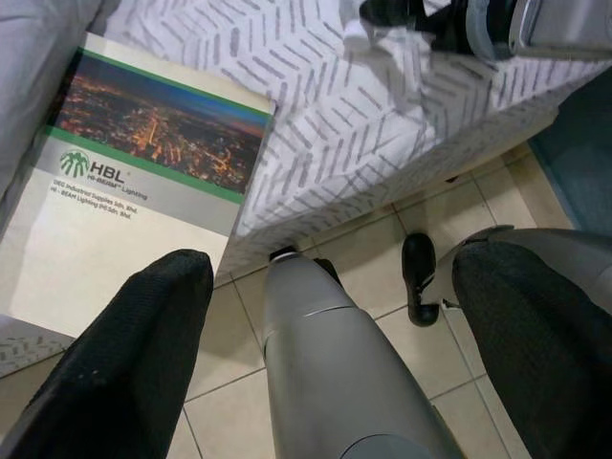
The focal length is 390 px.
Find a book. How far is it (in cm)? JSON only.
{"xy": [149, 142], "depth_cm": 37.1}
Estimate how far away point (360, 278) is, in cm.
83.5
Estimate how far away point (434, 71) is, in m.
0.40
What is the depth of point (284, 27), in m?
0.39
